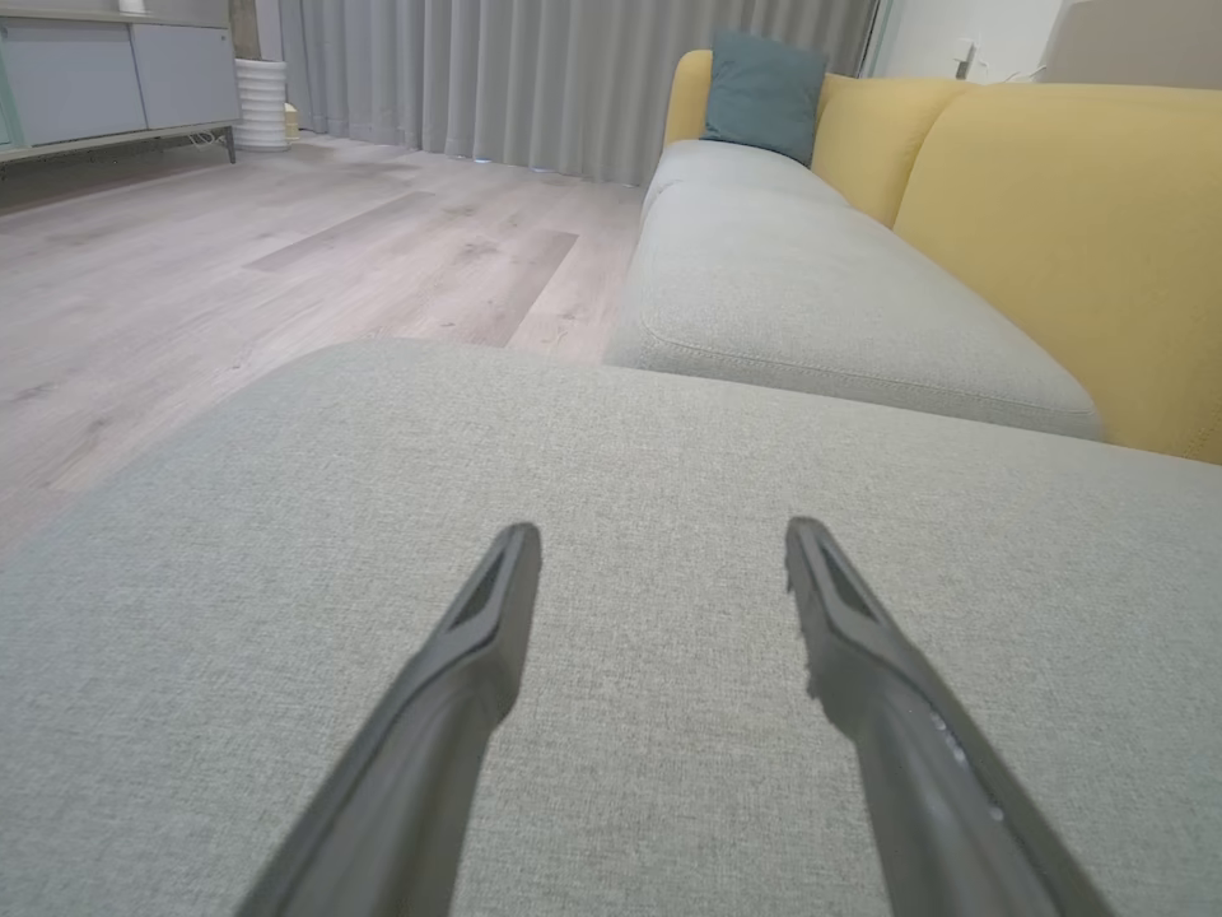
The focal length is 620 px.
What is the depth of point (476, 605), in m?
0.086
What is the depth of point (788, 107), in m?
2.470
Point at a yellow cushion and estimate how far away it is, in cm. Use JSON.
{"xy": [1216, 237], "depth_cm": 62.5}
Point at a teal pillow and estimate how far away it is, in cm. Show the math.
Pixel: (764, 71)
Opposite edges: (711, 89), (816, 106)
Apparent size = sqrt((816 - 711)^2 + (106 - 89)^2) = 106 px
Real size: about 43.5 cm
Depth = focal length * real size / apparent size = 620 * 43.5 / 106 = 254.4 cm
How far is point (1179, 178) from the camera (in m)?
0.686
